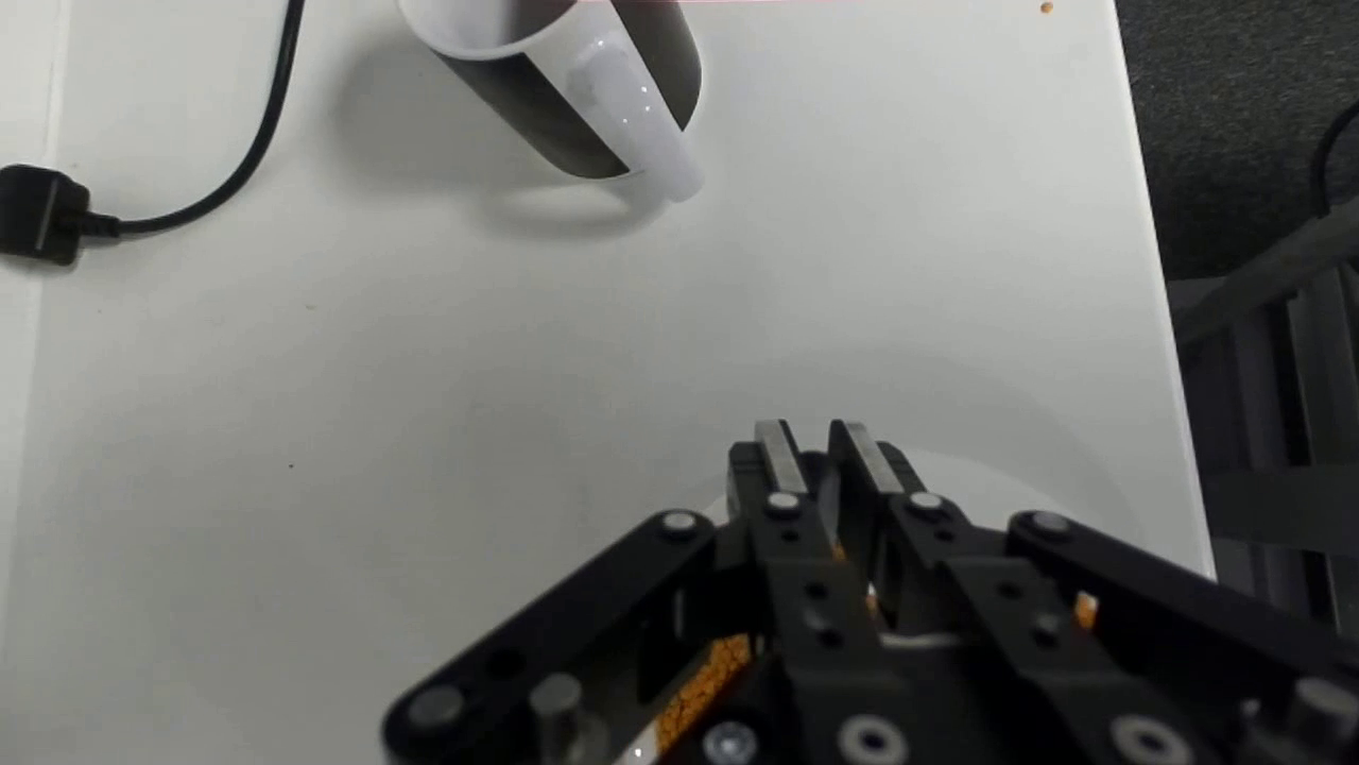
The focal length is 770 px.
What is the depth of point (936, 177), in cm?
29.9
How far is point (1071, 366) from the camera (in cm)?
27.5
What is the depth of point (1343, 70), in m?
1.039
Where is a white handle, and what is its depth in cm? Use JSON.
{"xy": [611, 70], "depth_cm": 24.9}
